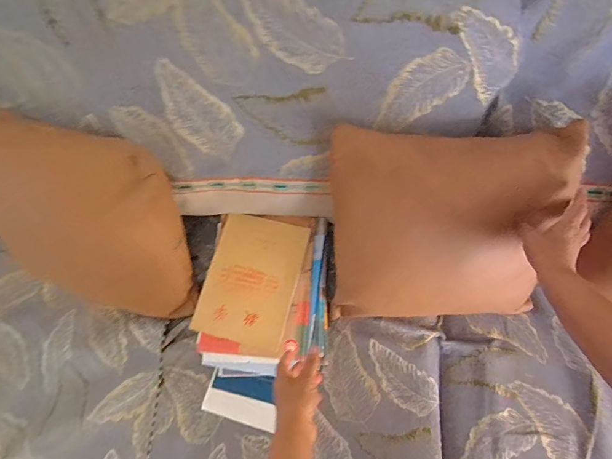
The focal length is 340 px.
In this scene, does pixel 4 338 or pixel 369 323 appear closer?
pixel 369 323

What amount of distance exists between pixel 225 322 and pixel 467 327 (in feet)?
1.687

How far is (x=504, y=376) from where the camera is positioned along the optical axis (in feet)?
2.259

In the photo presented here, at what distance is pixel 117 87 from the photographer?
58.6 cm

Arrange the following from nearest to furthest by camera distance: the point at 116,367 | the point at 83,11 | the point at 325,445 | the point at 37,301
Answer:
the point at 83,11 < the point at 325,445 < the point at 116,367 < the point at 37,301

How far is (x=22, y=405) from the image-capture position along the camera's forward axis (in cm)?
77.3

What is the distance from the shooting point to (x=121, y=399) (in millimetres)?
739

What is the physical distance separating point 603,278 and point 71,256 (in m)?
1.049

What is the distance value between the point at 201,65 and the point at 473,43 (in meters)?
0.418

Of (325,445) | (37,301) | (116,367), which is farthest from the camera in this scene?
(37,301)

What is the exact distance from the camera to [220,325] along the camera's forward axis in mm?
708

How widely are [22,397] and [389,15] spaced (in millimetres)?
1026

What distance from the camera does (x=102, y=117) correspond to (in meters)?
0.619

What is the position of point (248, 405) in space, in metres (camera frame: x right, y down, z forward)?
(-0.116, 0.360, 0.712)

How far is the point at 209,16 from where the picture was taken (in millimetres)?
502

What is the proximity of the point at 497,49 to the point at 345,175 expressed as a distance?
30.2 centimetres

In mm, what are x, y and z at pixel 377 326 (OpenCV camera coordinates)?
(156, 210, 739)

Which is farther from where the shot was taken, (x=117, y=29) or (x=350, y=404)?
(x=350, y=404)

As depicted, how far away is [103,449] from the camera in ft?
2.370

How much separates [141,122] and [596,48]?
73.6 centimetres

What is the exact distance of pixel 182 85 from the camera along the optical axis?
57.0cm

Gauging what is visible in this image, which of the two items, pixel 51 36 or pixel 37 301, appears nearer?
pixel 51 36

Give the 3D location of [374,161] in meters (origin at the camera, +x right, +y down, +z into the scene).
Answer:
(0.107, -0.104, 0.525)
